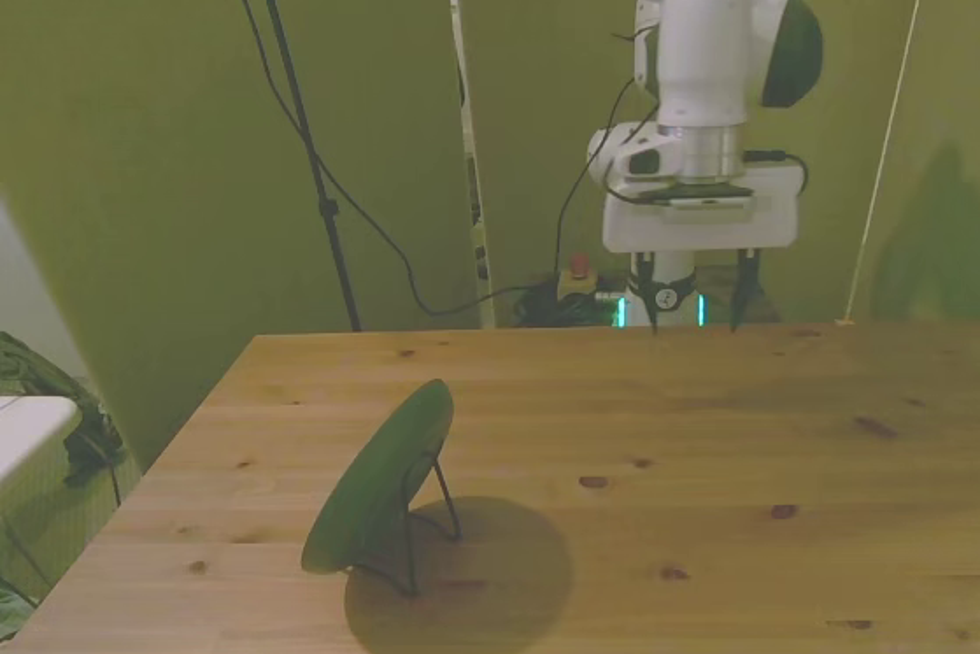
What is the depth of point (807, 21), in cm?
66.8
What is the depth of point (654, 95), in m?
0.692
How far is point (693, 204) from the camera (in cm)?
69.1
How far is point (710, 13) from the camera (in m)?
0.590
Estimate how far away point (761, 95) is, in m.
0.704
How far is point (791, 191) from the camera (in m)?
0.678
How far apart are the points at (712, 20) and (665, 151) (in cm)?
11.5
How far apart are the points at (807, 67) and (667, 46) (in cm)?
15.9
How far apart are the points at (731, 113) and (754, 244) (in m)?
0.136
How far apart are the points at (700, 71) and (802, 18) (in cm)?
14.8
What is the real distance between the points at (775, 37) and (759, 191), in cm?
14.9
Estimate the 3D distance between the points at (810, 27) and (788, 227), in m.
0.192
